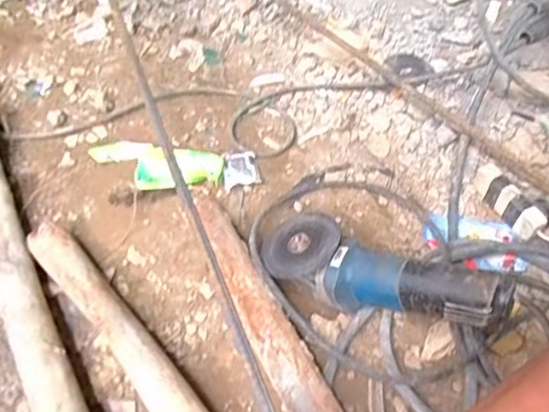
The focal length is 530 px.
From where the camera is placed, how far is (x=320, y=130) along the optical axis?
2.697 ft

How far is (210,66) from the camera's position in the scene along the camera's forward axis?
93.8cm

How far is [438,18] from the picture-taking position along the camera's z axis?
966 millimetres

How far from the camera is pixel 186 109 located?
34.15 inches

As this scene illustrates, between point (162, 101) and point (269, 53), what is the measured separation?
216mm

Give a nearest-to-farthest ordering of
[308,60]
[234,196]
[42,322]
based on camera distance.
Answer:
[42,322] < [234,196] < [308,60]

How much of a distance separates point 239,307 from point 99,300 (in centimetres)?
15.6

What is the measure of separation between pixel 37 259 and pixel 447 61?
0.695 m

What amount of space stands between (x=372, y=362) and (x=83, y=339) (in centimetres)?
33.7

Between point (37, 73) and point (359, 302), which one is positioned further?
point (37, 73)

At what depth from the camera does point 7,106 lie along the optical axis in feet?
2.903

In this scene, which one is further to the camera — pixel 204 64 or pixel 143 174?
pixel 204 64

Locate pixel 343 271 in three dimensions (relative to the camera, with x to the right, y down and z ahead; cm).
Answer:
(7.7, 7.4, 59.3)

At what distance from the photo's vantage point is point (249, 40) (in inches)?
38.59

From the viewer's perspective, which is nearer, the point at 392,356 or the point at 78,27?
the point at 392,356

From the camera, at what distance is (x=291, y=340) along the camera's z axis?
560 mm

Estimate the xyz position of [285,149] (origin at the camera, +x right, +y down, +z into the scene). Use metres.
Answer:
(0.016, -0.085, 0.801)

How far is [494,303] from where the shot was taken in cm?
49.7

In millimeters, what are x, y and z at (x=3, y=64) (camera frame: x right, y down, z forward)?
(-469, -246, 958)

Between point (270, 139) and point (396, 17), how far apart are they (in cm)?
38.6

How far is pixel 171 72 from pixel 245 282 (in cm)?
48.1

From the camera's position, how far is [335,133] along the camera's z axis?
0.819 metres

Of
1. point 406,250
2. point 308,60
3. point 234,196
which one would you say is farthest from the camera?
point 308,60
